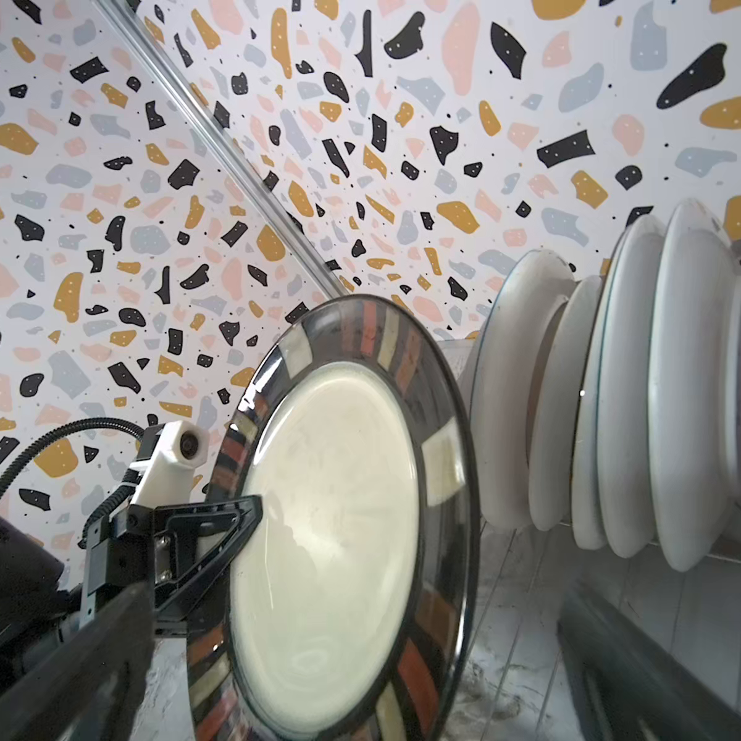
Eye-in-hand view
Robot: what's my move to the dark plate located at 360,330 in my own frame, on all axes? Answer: 0.2 inches to the right, 0.2 inches up and 5.6 inches forward to get there.
